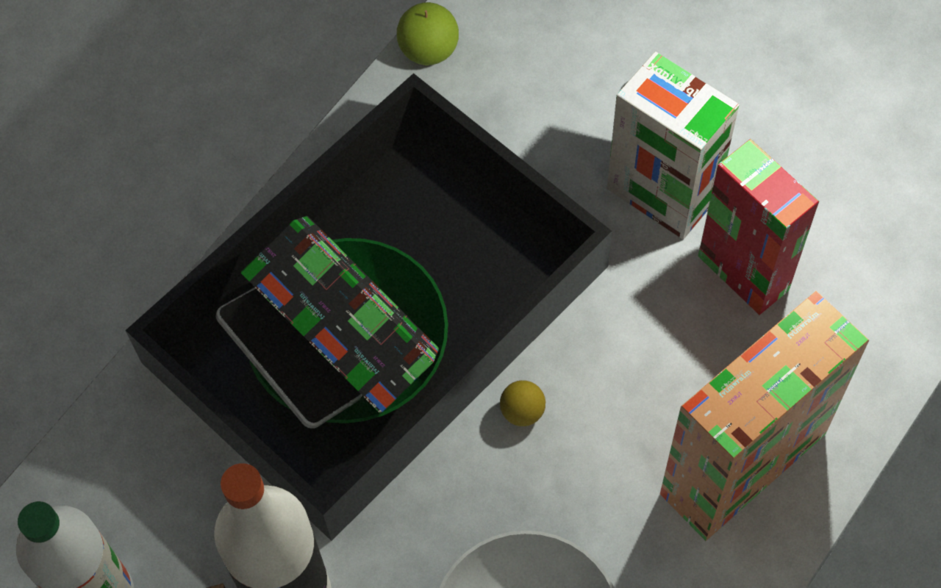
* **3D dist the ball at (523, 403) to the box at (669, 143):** 0.3 m.
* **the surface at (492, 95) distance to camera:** 1.7 m.
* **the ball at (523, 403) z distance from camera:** 1.5 m.
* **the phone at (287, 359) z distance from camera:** 1.5 m.
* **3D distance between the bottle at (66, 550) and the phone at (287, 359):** 0.3 m.
